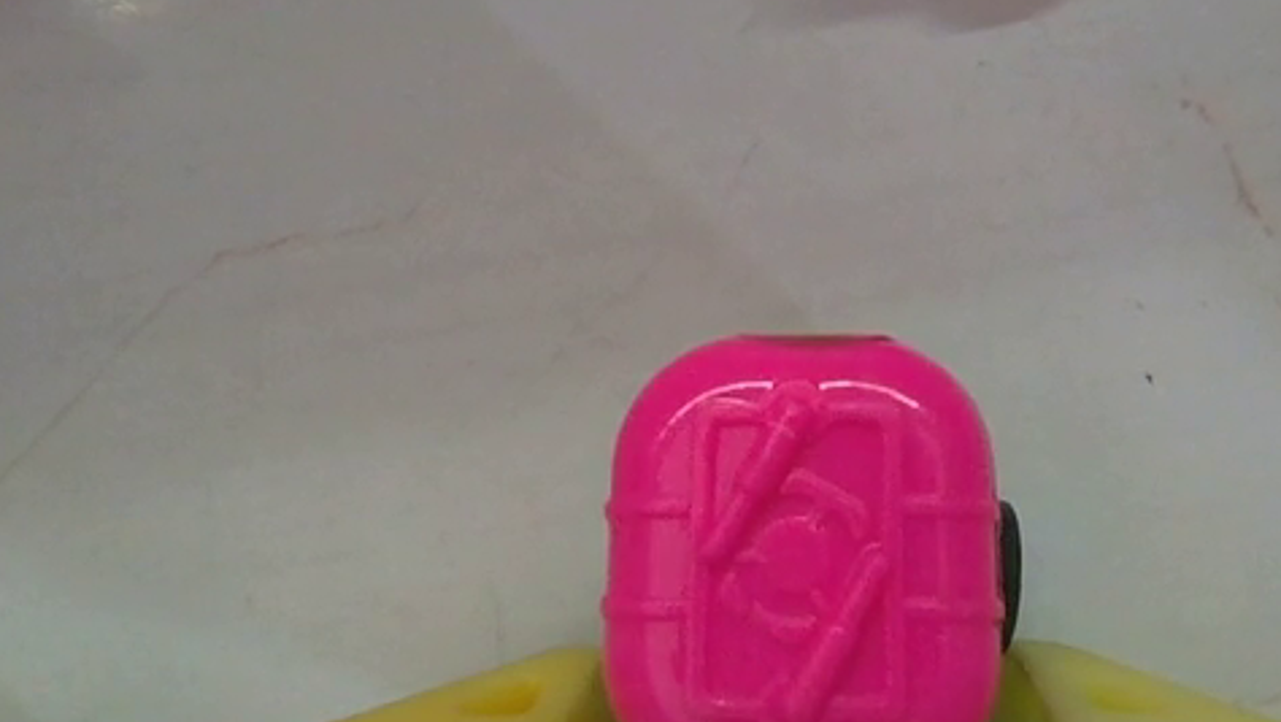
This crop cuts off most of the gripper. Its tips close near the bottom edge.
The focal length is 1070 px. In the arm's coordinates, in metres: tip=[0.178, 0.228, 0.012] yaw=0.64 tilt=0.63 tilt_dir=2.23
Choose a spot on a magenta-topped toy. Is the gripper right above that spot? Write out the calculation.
Magenta-topped toy: pixel (806, 552)
Where the gripper would land: (815, 704)
Error right in the picture ≈ 0.000 m
Error up in the picture ≈ 0.015 m
Picture right, in the arm's axes = (cos(yaw), sin(yaw)) = (cos(0.64), sin(0.64)) = (0.802, 0.597)
Picture up, in the arm's axes = (-sin(yaw), cos(yaw)) = (-0.597, 0.802)
Move = error right × picture right + error up × picture up = 0.000 × (0.802, 0.597) + 0.015 × (-0.597, 0.802) = (-0.009, 0.012) m
Goal = tip + move = (0.178, 0.228) + (-0.009, 0.012) = (0.169, 0.240) m
Distance to move = √((-0.009)² + 0.012²) = 0.015 m
Lined up (within 0.02 m)? 0.015 < 0.02, so yes
